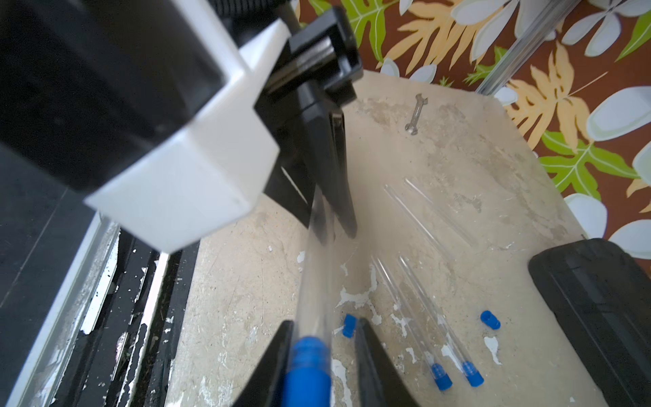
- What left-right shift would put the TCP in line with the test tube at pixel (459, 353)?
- Best guess: 16.9 centimeters right.
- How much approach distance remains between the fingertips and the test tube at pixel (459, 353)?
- Approx. 11.6 centimeters.
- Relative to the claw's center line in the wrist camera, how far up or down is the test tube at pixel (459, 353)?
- That's 19.8 centimeters down, gripper frame.
